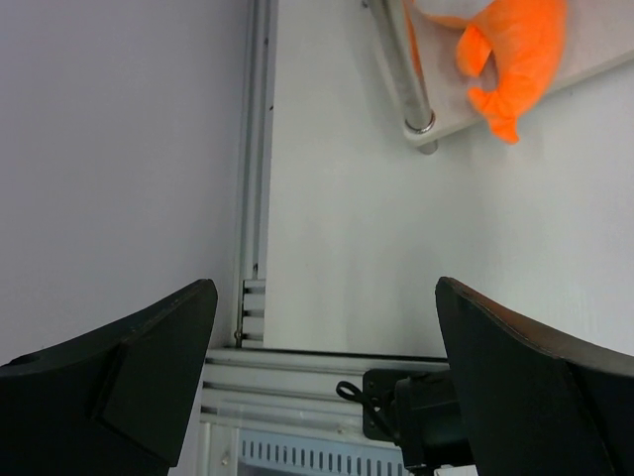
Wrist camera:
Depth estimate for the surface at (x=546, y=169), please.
39.4 centimetres
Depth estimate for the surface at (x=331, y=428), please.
42.5 centimetres
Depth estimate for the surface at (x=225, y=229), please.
54.1 centimetres
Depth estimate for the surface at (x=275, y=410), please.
45.1 centimetres
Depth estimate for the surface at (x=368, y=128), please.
47.4 centimetres
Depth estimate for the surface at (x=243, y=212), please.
54.8 centimetres
